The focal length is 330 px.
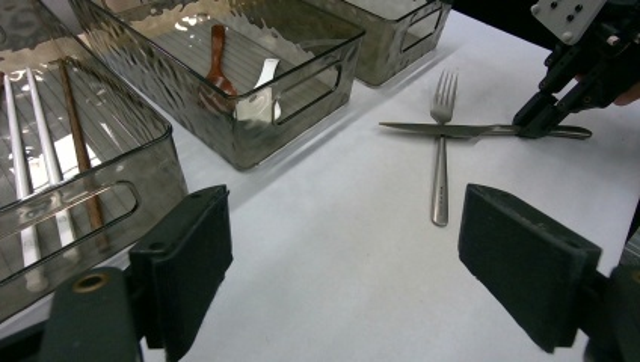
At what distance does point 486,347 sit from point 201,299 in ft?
0.651

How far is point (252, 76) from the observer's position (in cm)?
35.8

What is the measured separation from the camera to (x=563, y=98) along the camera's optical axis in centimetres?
29.5

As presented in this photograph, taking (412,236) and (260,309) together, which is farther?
(412,236)

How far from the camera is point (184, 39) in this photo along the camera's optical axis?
39.2 cm

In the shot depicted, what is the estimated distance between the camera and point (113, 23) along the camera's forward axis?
27.5 cm

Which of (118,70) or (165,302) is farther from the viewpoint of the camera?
(118,70)

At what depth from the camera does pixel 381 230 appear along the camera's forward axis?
251mm

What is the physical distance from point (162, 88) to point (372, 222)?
212mm

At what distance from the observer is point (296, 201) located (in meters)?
0.260

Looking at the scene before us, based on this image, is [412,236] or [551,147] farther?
[551,147]

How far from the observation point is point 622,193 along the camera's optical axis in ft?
0.992

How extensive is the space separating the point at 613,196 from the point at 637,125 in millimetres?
146

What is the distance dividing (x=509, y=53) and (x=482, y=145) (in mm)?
219

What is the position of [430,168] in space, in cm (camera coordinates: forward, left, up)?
(29.8, -10.1, 1.2)

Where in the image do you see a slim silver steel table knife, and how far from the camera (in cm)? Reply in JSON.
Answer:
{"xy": [461, 130], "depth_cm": 32.7}

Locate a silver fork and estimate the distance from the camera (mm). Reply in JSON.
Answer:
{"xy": [440, 151], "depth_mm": 308}

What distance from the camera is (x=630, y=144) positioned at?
1.158 feet

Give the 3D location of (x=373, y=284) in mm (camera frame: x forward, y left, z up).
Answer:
(223, -37, -70)
